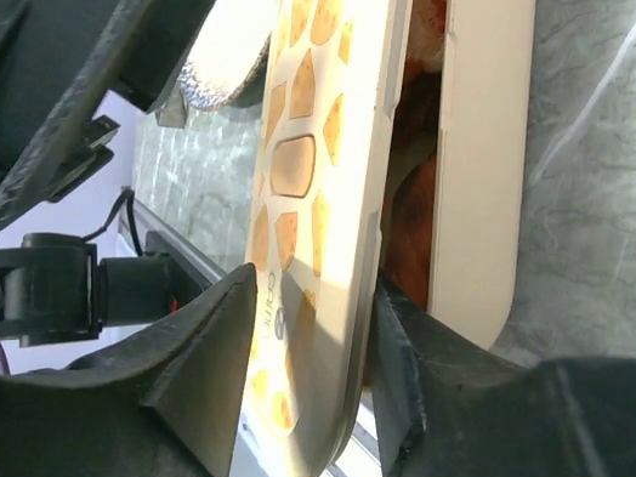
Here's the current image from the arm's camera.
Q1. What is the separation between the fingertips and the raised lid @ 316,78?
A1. My estimate: 6.2 centimeters.

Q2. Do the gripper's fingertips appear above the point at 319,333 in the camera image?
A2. Yes.

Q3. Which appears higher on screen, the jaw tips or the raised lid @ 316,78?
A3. The raised lid @ 316,78 is higher in the image.

